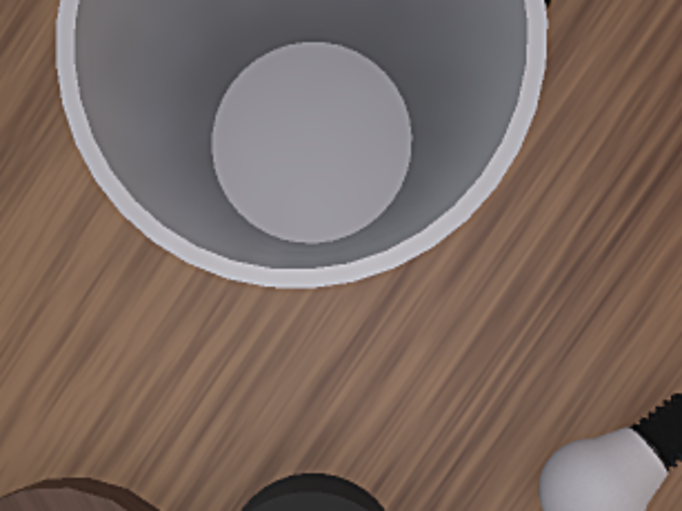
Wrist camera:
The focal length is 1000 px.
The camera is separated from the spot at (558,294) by 251 millimeters.
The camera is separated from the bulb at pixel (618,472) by 226 millimeters.
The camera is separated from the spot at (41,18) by 256 millimeters.
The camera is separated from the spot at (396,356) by 250 millimeters.
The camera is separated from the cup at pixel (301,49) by 251 millimeters.
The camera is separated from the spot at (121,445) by 248 millimeters.
